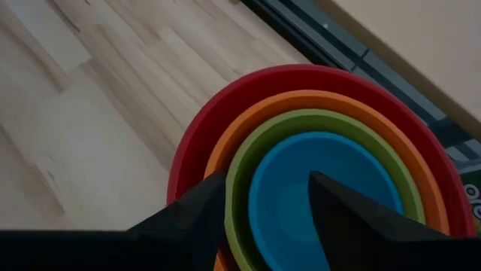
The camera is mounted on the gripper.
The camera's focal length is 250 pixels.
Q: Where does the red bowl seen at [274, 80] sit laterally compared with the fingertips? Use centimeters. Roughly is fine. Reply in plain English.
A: From here, 2 cm right.
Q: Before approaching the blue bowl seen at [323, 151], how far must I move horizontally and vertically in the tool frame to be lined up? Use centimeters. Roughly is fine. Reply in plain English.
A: You'd move 7 cm right and 5 cm down.
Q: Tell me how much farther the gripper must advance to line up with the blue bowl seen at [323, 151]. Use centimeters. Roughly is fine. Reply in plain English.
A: 14 cm from the fingertips.
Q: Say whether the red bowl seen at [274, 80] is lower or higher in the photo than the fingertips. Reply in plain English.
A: The red bowl seen at [274, 80] is higher in the photo.
